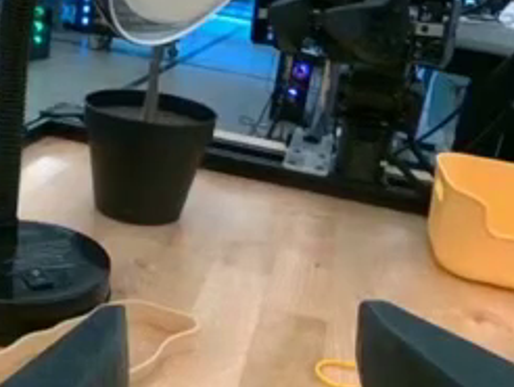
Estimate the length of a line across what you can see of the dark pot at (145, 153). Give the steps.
Real size ≈ 9.4 cm
Edge pixels: (89, 150), (197, 166)
Size in pixels = sqrt((197 - 89)^2 + (166 - 150)^2) = 109 px
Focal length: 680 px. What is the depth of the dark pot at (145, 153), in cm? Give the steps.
Depth = focal length * real size / size in pixels = 680 * 9.4 / 109 = 58.6 cm
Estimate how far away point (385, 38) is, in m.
0.534
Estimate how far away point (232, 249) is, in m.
0.580
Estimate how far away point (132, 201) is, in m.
0.590
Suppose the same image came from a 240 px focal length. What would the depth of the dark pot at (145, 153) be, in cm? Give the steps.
Depth = focal length * real size / size in pixels = 240 * 9.4 / 109 = 20.7 cm
